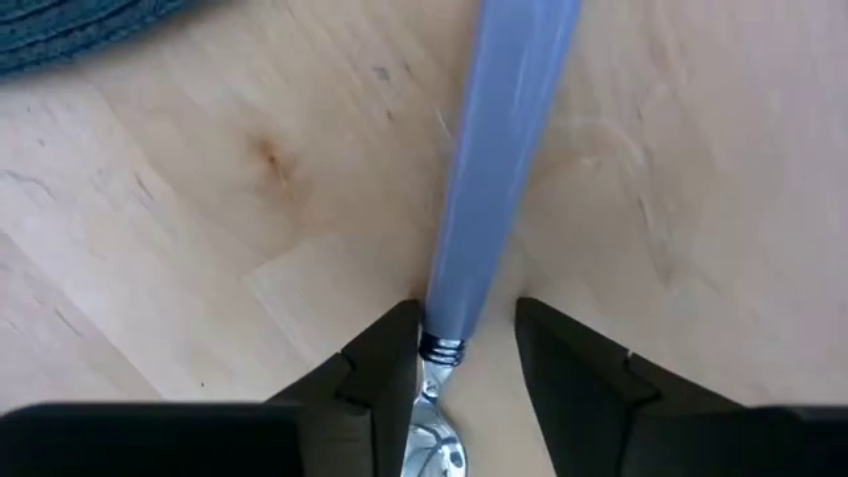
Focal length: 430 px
Operator: To line the hand up with the lavender-handled spoon near x=484, y=172, how far left or right, and how far up or down?
Robot: 0.1 centimetres right, 3.9 centimetres up
